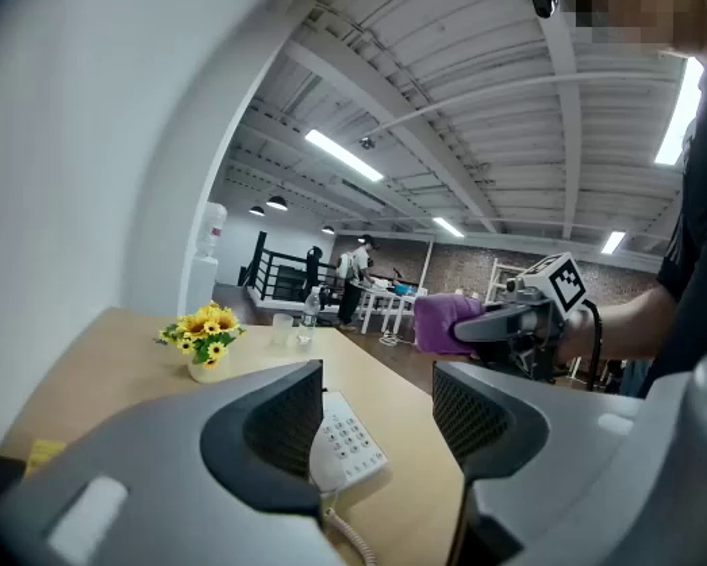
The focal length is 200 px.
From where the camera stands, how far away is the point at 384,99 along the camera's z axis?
4.957 ft

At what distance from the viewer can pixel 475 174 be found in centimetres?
260.0

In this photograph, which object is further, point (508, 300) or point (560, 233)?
point (560, 233)

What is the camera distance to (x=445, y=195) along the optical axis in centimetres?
356.8

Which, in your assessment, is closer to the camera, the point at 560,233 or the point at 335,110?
the point at 335,110

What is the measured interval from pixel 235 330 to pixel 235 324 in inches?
0.98

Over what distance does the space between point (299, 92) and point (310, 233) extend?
11.652 feet

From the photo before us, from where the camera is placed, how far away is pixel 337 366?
72.0 centimetres

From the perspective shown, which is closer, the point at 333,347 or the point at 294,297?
the point at 333,347

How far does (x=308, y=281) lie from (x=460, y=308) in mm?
2835

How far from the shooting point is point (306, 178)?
4716 mm

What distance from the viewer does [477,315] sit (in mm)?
230

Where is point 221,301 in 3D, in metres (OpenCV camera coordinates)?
(-2.217, 0.340, 3.157)

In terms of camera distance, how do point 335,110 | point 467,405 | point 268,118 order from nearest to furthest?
point 467,405 < point 335,110 < point 268,118

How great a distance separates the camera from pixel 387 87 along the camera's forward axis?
1.485 meters

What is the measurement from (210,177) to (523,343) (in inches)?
55.65

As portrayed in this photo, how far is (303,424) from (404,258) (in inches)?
218.59

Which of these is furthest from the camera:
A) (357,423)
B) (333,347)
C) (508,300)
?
(333,347)

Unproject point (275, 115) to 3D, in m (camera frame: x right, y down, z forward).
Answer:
(-1.279, -2.558, 2.506)

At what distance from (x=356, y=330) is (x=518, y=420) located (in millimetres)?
3694

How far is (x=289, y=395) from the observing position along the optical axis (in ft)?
0.236

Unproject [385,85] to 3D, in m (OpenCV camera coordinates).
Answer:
(0.275, -1.934, 1.472)

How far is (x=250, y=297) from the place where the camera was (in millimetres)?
3836
